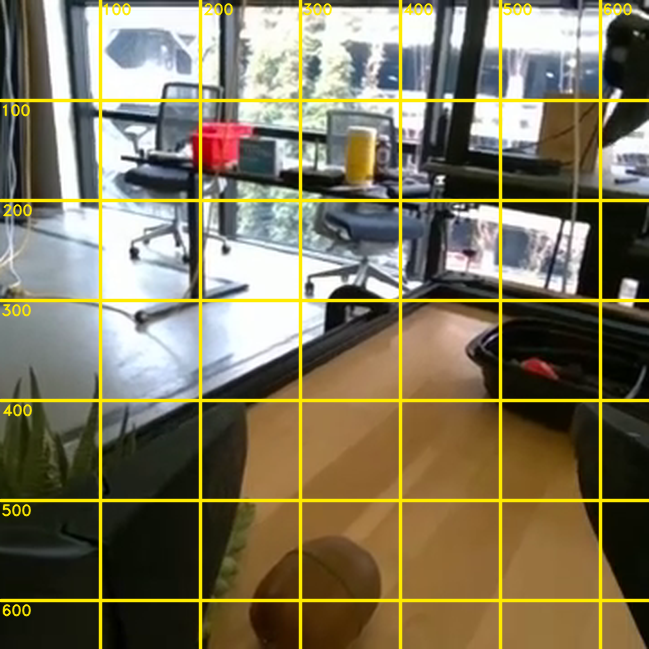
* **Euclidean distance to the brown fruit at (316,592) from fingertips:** 17.9 centimeters.
